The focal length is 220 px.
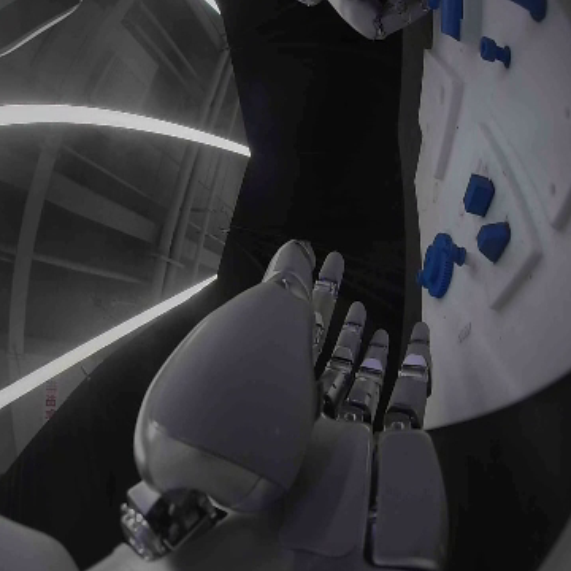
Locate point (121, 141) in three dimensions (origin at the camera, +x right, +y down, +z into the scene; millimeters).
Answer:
(-1619, -1158, 1582)

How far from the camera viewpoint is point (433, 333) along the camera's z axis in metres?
0.198

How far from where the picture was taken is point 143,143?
5.832 ft

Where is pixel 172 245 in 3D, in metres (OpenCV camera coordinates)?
(-1.124, -0.320, 1.958)

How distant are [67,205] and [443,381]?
2.282 m

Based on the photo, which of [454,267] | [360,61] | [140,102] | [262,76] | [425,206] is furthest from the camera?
[140,102]

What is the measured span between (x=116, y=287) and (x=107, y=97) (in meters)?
1.662

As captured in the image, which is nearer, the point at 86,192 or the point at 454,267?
the point at 454,267

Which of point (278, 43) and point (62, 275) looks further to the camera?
point (62, 275)

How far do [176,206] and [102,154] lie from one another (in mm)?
909

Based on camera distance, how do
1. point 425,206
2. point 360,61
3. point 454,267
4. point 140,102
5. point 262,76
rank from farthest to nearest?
1. point 140,102
2. point 262,76
3. point 360,61
4. point 425,206
5. point 454,267

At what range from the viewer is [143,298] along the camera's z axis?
219.7 centimetres

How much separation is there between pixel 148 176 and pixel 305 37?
1.930 meters

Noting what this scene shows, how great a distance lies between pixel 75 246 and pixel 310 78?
226.1 cm

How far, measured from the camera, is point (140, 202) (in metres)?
1.922

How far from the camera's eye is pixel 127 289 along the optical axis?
2.033 metres

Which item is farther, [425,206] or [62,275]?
[62,275]

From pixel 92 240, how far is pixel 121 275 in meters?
0.419

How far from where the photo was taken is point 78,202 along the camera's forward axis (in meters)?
1.261

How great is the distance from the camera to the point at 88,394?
70.2cm

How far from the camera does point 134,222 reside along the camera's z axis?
5.757 feet

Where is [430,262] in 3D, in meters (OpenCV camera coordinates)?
(0.147, -0.017, 0.194)

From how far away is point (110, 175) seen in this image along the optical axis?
1.576 meters
